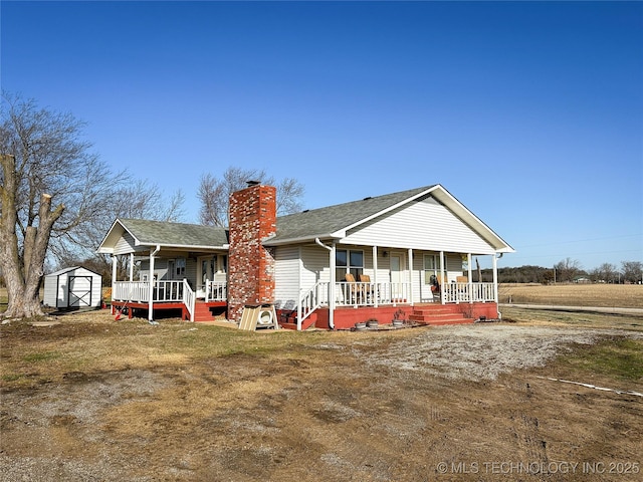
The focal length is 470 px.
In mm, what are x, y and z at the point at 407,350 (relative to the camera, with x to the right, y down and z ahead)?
(1985, 2542, 10789)

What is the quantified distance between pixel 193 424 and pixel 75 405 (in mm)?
1911

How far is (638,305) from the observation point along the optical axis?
35594 millimetres

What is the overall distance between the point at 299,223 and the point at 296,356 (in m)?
9.60

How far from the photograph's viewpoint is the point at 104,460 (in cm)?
418

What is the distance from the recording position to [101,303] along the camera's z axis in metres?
31.3

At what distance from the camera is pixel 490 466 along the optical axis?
4125mm

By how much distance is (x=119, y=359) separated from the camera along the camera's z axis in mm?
9484

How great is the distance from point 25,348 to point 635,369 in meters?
13.3

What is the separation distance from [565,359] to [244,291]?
37.8ft

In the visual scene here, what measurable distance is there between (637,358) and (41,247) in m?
21.4

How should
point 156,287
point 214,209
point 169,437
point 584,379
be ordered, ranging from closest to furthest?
point 169,437, point 584,379, point 156,287, point 214,209

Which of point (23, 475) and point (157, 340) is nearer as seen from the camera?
point (23, 475)

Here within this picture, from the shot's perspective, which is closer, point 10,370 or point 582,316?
point 10,370

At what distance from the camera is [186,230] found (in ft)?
70.1

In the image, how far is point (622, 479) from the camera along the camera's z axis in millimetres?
3859

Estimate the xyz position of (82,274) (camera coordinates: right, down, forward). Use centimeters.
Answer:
(-1514, 214, 2962)

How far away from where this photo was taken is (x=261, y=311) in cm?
1628

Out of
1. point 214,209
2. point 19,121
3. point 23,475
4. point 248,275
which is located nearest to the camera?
point 23,475

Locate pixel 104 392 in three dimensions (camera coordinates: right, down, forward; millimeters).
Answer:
(-3136, 2190, 6762)

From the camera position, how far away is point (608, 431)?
16.7ft

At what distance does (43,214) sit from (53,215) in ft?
1.78

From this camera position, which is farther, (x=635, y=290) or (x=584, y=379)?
(x=635, y=290)
